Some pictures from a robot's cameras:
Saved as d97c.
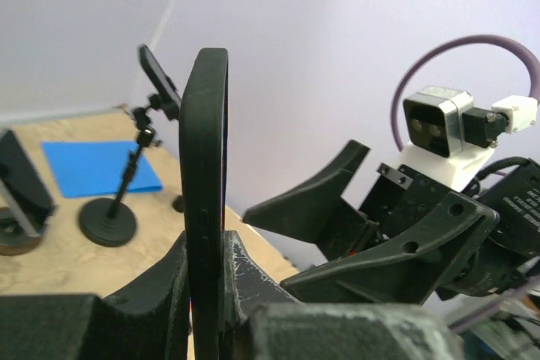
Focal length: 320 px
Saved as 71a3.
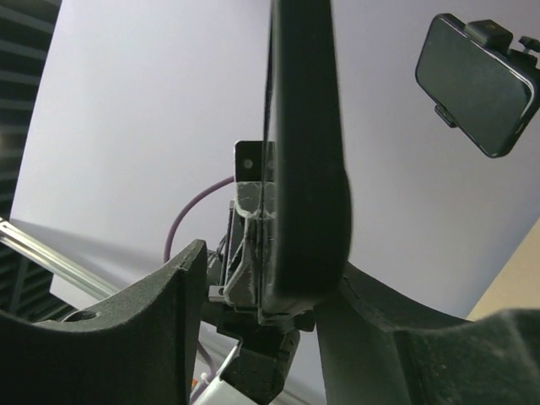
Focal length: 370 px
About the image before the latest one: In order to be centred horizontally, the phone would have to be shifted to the right.
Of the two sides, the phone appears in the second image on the right.
